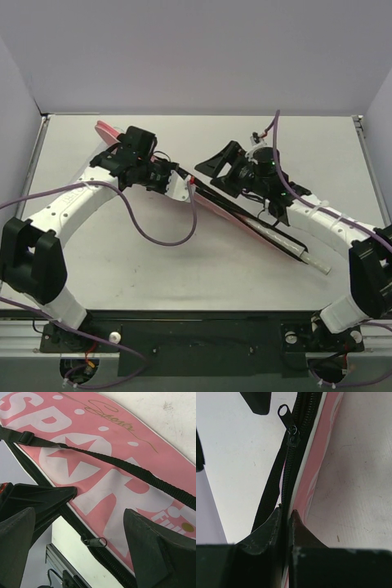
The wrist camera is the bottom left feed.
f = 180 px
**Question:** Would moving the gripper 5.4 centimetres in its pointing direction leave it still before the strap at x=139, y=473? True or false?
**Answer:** true

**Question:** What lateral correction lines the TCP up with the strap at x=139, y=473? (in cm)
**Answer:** right 8

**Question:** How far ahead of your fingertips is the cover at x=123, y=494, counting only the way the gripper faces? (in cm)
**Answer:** 5

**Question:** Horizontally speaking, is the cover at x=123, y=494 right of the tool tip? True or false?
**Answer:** true

